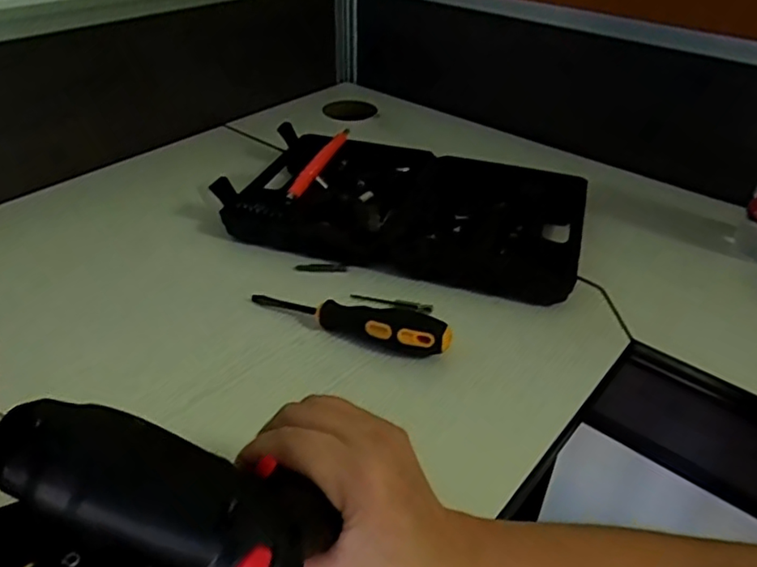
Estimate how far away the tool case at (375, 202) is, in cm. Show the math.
Edges: (211, 185), (580, 252)
True span: about 38.7 cm
Span in pixels = sqrt((580 - 211)^2 + (252 - 185)^2) = 375 px
Focal length: about 590 px
Depth = focal length * true span / span in pixels = 590 * 38.7 / 375 = 60.9 cm
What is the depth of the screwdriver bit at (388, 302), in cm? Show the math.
Edges: (350, 294), (433, 309)
True span: about 7.2 cm
Span in pixels = sqrt((433 - 350)^2 + (309 - 294)^2) = 84 px
Depth = focal length * true span / span in pixels = 590 * 7.2 / 84 = 50.6 cm
